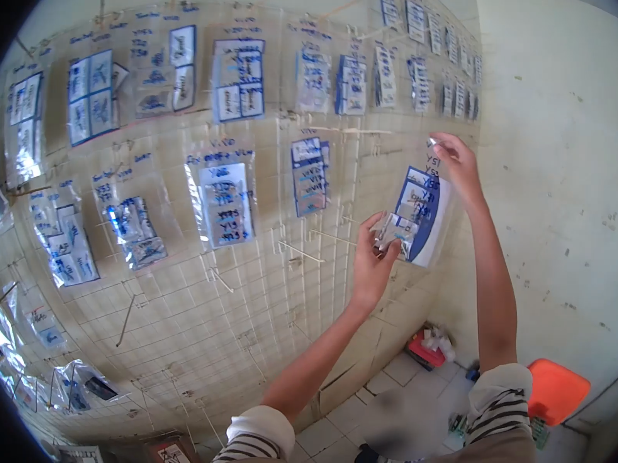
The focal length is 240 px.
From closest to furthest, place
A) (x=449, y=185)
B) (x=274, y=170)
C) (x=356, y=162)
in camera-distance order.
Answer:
(x=449, y=185) → (x=274, y=170) → (x=356, y=162)

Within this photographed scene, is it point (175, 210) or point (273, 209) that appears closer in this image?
point (175, 210)

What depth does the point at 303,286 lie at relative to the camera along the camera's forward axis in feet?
2.18

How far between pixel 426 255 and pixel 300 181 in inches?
11.26

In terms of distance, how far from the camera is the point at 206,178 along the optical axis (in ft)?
1.20

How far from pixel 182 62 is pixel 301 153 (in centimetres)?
28.9

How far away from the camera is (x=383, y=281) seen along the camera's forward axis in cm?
30.8

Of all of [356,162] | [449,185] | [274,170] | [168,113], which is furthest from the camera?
[356,162]

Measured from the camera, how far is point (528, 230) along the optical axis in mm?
992

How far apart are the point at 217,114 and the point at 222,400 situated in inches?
33.17

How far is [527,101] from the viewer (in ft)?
2.38

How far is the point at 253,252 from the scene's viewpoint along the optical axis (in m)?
0.51

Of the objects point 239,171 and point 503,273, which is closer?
point 503,273

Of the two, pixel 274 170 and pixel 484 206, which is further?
pixel 274 170

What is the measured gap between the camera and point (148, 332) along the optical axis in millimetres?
392

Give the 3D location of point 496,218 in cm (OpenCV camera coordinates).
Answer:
(116.6, -7.1, 113.8)

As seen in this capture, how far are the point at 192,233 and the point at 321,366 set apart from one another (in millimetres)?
308

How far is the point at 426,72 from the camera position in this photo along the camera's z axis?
564 millimetres

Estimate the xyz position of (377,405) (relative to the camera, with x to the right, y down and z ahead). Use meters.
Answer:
(0.466, 1.292, 1.343)

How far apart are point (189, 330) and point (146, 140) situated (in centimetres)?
41.4

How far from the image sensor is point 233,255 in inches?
18.75

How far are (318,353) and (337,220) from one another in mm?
407

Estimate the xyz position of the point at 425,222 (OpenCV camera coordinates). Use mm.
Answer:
(177, -12, 332)
